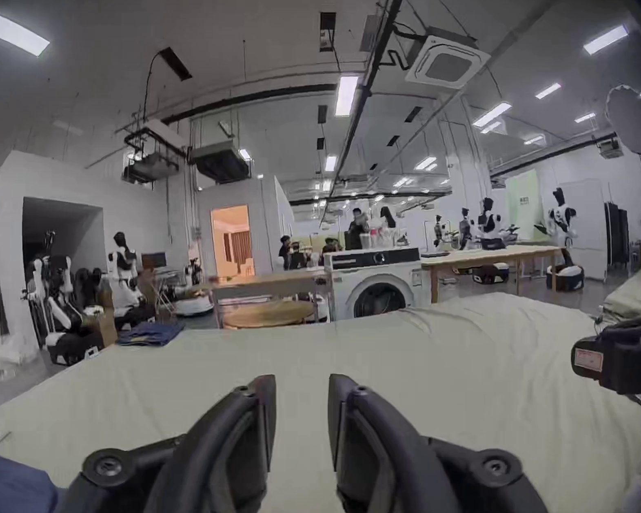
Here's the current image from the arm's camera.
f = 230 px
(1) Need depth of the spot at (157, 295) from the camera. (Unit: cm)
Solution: 360 cm or so.
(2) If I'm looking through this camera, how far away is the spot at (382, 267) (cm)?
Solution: Close to 138 cm.
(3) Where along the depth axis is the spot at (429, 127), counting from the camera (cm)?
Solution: That's 660 cm.
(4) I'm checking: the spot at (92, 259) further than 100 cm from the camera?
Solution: Yes
